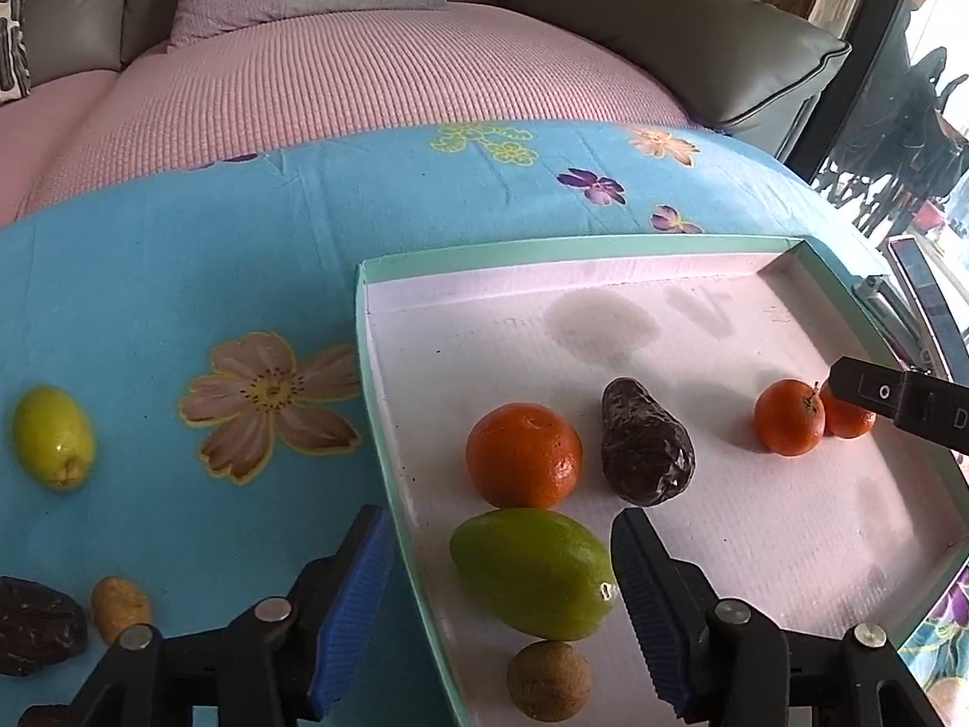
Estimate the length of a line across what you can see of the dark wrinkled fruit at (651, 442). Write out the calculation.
Physical size ≈ 3.2 cm
Opposite edges: (601, 442), (691, 442)
Apparent size = 691 - 601 = 90 px
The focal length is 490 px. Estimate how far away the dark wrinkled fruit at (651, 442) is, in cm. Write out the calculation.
Depth = focal length × physical size / apparent size = 490 × 3.2 / 90 = 17.4 cm
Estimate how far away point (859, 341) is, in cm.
25.2
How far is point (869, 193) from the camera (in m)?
1.011
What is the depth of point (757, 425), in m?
0.202
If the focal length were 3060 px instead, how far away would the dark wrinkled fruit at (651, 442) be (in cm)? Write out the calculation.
Depth = focal length × physical size / apparent size = 3060 × 3.2 / 90 = 108.8 cm
